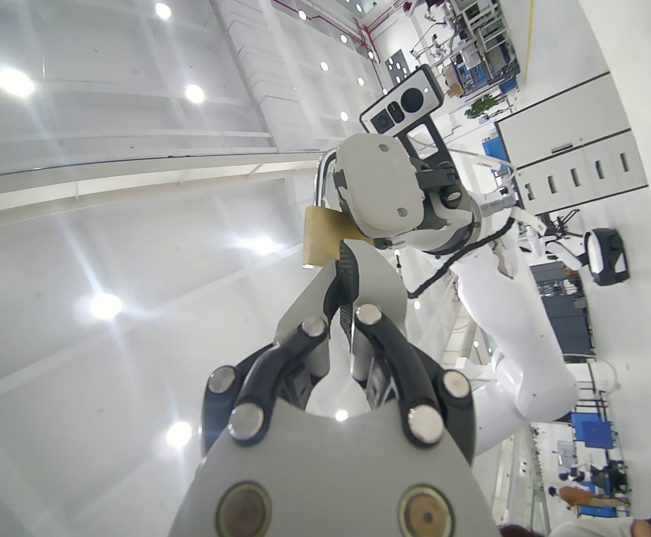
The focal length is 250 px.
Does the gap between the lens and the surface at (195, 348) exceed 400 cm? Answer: No.
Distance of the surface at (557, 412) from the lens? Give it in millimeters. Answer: 345
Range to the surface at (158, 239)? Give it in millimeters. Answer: 2366
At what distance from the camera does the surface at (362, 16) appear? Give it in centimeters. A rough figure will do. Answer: 595
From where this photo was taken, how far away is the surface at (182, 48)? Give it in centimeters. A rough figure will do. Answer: 304
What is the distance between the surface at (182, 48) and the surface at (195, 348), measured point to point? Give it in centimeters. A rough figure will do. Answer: 380
